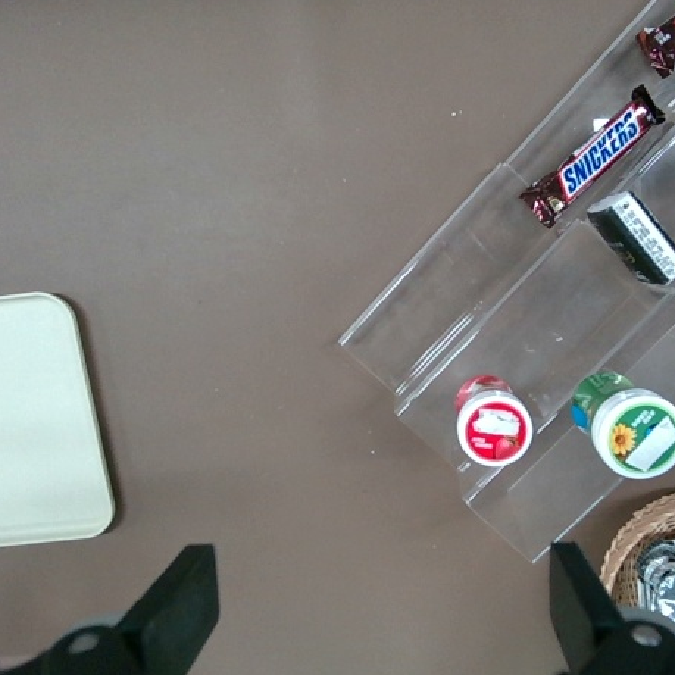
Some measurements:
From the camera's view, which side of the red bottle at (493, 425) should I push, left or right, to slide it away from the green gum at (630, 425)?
right
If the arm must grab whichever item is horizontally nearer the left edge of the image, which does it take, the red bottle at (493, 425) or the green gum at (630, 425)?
the red bottle
